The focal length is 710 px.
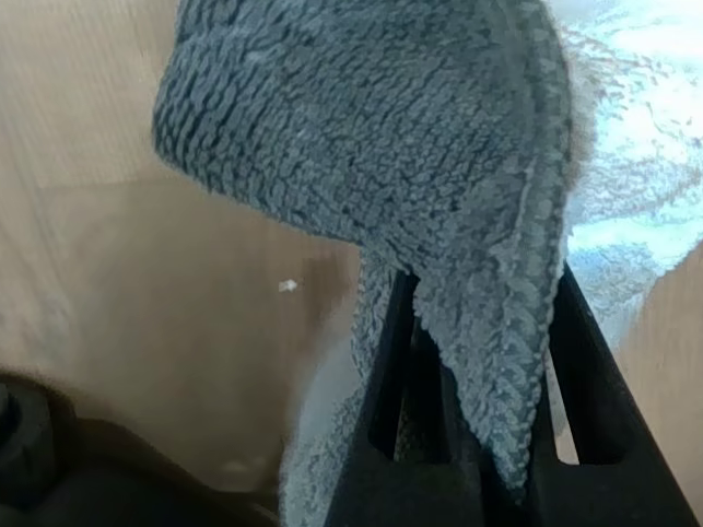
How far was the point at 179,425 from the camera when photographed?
552 millimetres

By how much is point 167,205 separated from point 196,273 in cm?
5.2

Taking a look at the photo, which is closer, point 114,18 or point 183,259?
point 114,18

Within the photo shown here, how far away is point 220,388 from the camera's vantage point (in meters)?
0.535

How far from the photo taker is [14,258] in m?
0.509

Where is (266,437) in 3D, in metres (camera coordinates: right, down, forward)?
(-0.065, 0.133, 0.550)

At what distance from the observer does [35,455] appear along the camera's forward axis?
1.644 ft

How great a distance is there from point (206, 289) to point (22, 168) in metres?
0.140

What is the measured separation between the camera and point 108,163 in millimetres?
474

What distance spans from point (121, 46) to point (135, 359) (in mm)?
222

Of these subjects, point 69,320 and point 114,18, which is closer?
point 114,18

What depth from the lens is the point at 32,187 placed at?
486mm

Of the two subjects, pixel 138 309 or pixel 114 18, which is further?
pixel 138 309

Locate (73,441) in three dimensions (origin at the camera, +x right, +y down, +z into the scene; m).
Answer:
(-0.212, 0.136, 0.561)

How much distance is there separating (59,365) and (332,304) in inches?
8.32

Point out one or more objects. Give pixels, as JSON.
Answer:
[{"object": "cloth", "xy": [376, 92]}]

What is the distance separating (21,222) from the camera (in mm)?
498

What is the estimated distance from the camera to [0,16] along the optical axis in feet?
1.454
